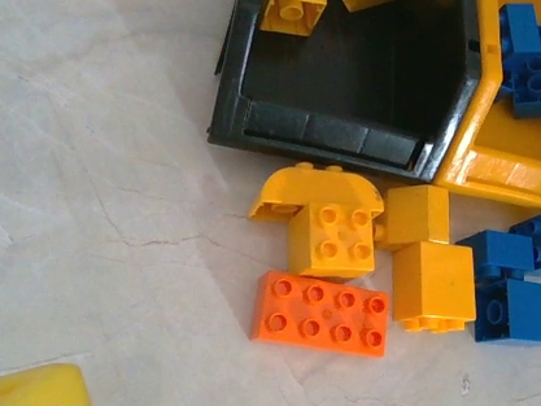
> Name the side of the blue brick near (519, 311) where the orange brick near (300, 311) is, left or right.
left
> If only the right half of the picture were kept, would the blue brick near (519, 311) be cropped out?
no
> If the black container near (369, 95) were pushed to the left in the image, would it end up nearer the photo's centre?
yes
